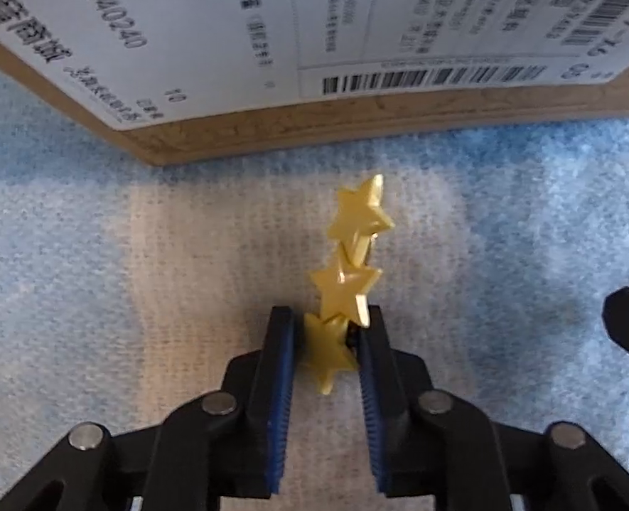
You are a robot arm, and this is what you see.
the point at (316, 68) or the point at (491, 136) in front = the point at (316, 68)
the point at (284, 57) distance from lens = 7 centimetres
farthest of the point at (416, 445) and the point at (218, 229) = the point at (218, 229)
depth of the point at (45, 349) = 12 centimetres
